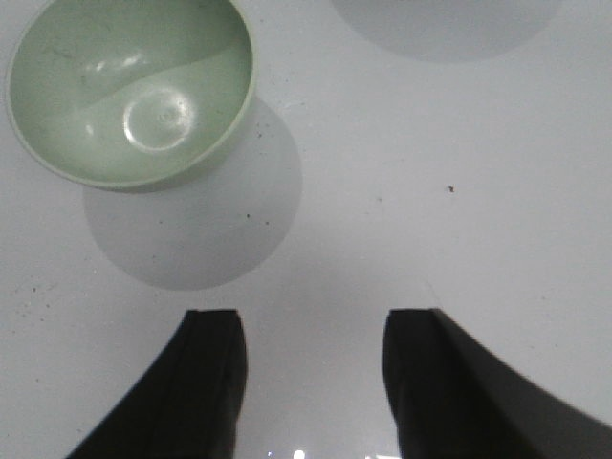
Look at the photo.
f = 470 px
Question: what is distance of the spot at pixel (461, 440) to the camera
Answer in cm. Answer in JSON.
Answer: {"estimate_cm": 7.7}

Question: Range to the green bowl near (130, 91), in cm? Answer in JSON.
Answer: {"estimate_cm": 31.7}

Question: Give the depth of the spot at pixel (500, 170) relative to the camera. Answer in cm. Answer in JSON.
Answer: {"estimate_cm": 28.9}

